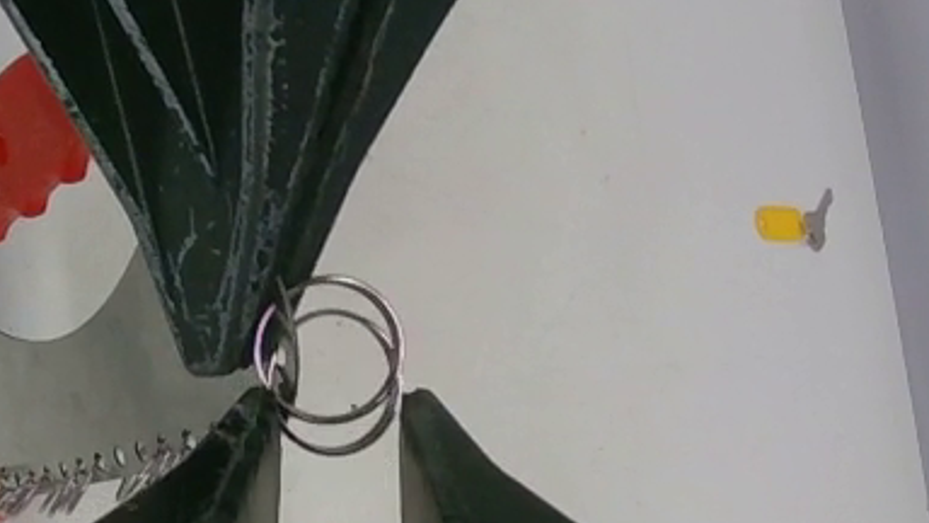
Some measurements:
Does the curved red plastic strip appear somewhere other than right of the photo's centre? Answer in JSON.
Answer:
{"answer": "yes"}
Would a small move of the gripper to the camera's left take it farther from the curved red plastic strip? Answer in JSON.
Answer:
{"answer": "no"}
